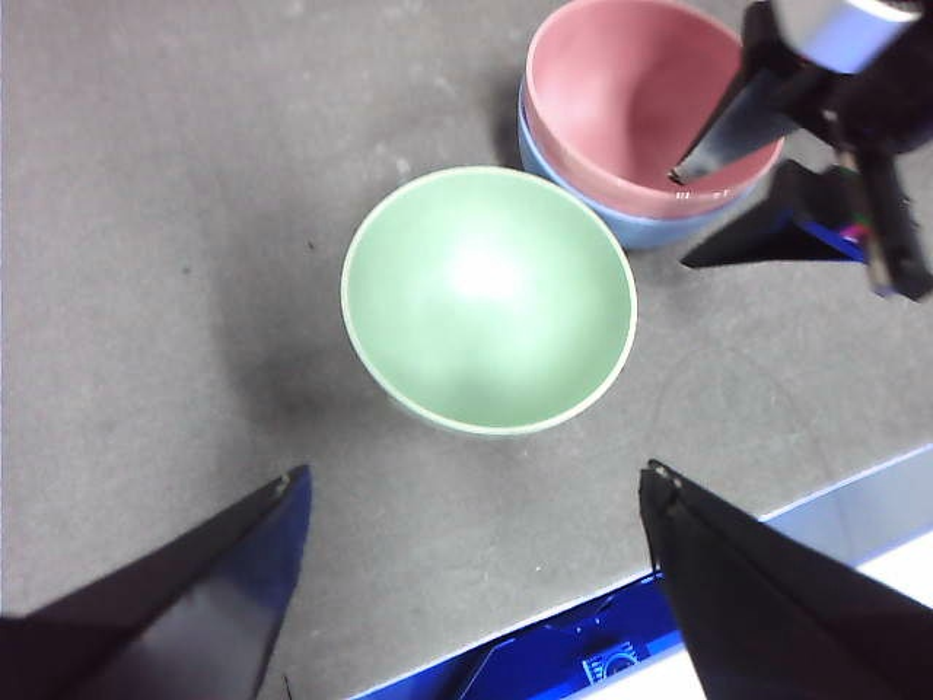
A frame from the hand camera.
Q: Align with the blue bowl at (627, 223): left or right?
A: Right.
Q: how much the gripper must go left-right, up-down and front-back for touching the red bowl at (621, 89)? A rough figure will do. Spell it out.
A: Right: ninety-five millimetres, up: eighty millimetres and forward: three hundred fifty-three millimetres.
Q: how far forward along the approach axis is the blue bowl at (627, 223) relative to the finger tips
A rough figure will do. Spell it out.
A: Two hundred forty-nine millimetres.
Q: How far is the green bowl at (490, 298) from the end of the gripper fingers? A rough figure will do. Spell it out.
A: Two hundred seventy-one millimetres.
